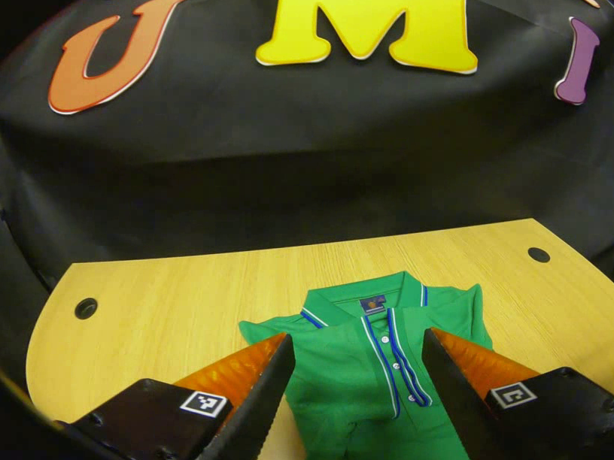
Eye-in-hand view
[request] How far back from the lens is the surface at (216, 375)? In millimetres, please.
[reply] 84 millimetres
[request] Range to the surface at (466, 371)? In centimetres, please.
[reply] 7.0 centimetres
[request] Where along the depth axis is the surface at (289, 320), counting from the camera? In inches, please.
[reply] 11.3 inches
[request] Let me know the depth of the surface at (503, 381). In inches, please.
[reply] 2.1 inches
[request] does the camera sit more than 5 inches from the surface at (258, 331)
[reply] Yes
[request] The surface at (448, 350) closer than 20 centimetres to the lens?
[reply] Yes
